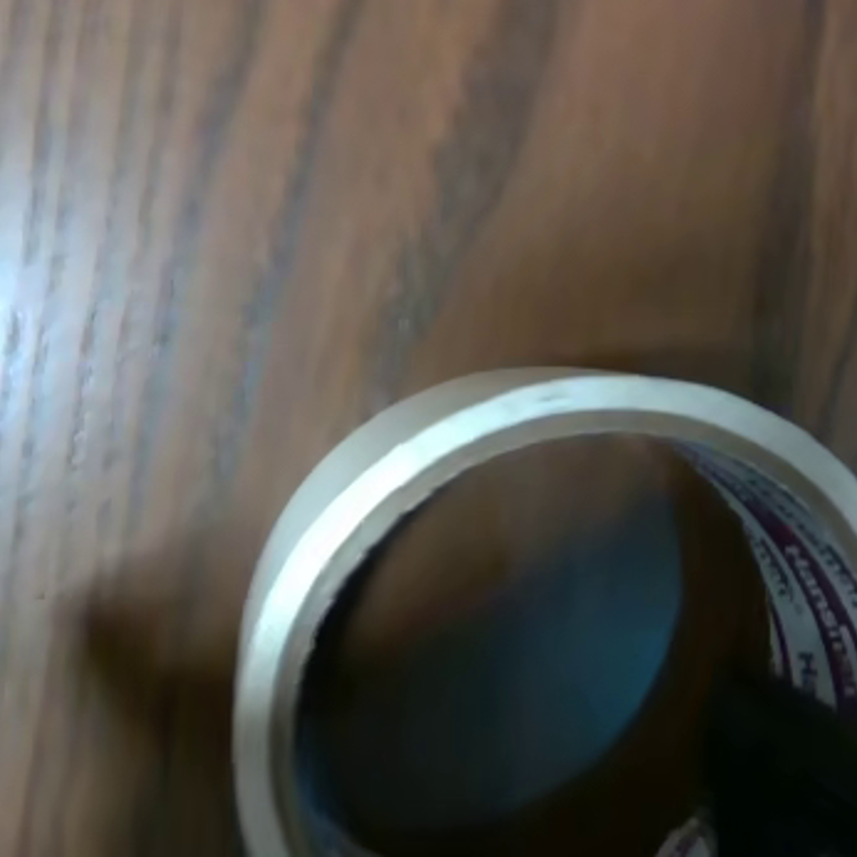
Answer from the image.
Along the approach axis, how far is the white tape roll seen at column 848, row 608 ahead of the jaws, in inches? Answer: ~0.6 inches
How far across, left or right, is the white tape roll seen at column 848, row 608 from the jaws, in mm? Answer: right 71 millimeters
